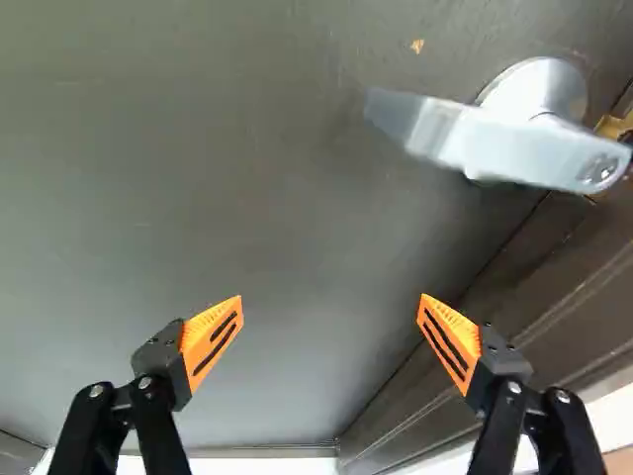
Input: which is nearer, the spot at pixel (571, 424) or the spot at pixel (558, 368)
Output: spot at pixel (571, 424)
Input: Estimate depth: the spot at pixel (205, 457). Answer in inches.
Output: 28
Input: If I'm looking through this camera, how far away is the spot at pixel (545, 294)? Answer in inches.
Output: 8
